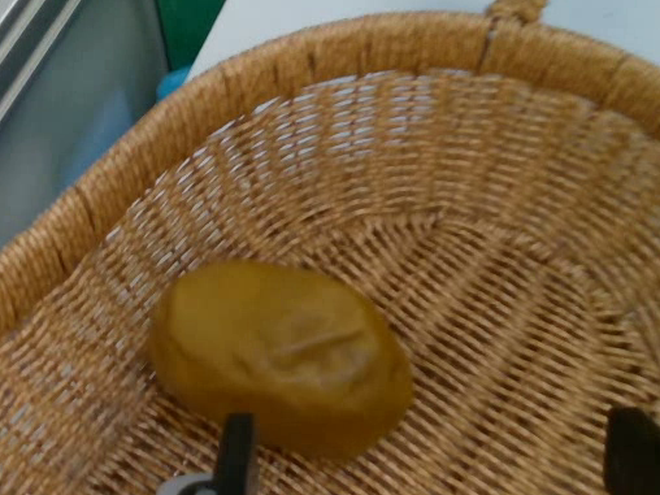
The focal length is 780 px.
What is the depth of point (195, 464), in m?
0.29
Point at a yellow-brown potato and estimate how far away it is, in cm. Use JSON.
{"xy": [281, 356], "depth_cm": 24.5}
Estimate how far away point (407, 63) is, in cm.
30.9
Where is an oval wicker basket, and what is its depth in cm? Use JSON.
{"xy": [22, 266], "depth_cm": 25.2}
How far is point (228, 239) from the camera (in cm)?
32.2
